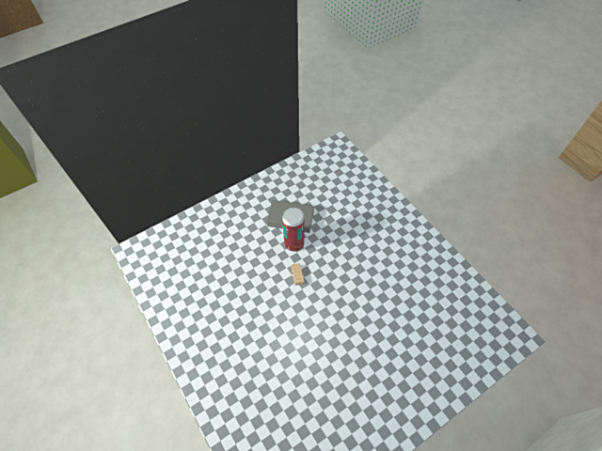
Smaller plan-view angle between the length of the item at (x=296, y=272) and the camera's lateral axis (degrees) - 78°
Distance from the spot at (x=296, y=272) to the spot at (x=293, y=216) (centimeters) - 14.9cm
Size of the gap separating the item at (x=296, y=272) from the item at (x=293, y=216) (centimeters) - 4.0cm
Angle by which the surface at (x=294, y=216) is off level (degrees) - 0°
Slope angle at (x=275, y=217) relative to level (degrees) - 1°
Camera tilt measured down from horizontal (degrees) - 58°
